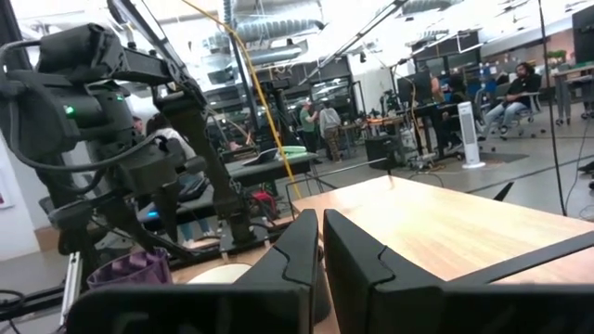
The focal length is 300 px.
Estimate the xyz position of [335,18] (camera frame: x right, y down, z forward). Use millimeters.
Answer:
(611, -2234, 4447)

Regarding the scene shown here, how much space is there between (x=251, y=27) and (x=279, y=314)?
452.6 centimetres

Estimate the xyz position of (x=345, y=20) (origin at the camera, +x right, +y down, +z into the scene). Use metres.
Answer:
(0.774, -2.225, 4.512)

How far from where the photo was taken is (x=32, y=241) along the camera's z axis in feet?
12.243

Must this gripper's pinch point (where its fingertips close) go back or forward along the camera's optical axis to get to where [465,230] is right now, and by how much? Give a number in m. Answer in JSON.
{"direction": "forward", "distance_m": 0.184}

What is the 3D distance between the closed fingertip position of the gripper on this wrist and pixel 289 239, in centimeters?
3.3

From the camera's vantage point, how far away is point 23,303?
0.689 metres

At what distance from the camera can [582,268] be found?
0.660 ft

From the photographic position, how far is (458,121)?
3878 millimetres

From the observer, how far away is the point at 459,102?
12.498ft

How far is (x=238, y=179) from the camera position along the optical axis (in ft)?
3.926

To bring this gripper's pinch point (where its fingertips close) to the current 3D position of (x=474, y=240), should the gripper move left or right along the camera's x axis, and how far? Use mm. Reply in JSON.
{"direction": "right", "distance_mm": 153}

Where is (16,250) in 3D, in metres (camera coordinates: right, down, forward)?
(-3.415, 1.011, 3.672)

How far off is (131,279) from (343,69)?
191.57 inches

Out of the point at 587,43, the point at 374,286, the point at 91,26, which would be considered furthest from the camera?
the point at 587,43

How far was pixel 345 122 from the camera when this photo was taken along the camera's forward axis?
4.828 meters

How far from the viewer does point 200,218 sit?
1.116 metres

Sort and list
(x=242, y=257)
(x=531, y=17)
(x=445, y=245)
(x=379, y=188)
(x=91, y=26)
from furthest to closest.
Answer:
(x=531, y=17)
(x=242, y=257)
(x=379, y=188)
(x=91, y=26)
(x=445, y=245)

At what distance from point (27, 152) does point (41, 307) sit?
629 mm

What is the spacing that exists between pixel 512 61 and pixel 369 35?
2125 millimetres

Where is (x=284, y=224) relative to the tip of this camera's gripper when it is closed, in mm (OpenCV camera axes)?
(-39, 140, 756)

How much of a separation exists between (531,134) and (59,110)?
5.419m

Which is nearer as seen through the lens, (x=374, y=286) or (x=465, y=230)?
(x=374, y=286)

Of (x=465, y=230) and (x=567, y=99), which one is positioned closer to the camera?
(x=465, y=230)

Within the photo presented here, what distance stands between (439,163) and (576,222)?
13.377 ft

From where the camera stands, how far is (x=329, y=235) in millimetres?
95

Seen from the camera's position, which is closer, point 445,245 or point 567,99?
point 445,245
